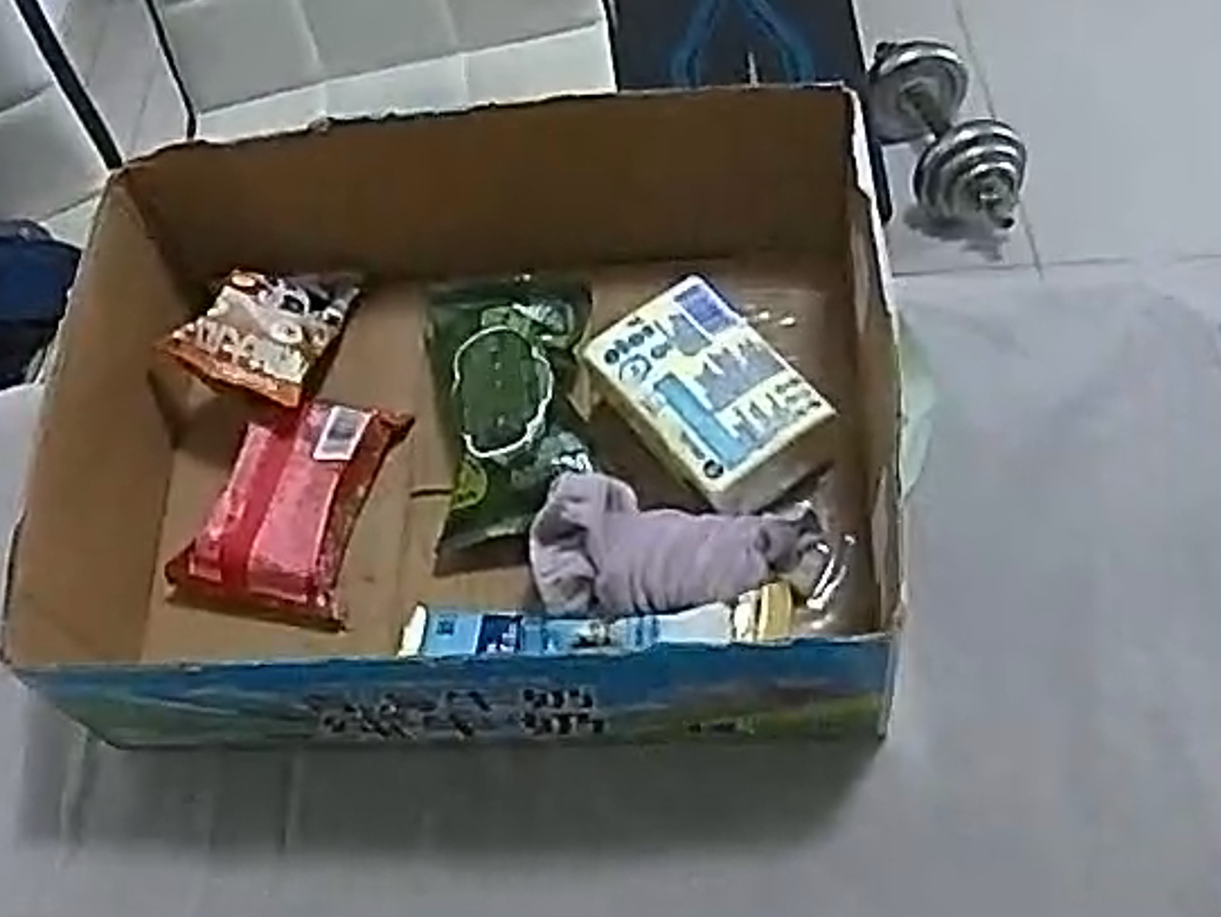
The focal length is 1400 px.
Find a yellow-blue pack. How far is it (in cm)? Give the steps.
Location: (710, 386)
Edges: (638, 311), (791, 482)
Size in the image = √((791 − 638)² + (482 − 311)²) = 229 px
Actual size ≈ 9.5 cm
Depth = focal length × actual size ÷ size in the image = 1400 × 9.5 ÷ 229 = 58.1 cm
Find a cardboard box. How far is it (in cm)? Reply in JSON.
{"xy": [57, 460], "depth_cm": 54.0}
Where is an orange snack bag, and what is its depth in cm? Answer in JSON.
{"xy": [264, 336], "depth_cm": 59.4}
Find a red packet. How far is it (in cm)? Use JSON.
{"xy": [293, 510], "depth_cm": 57.9}
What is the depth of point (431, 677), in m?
0.47
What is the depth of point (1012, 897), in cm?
48.1
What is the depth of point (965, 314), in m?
0.59
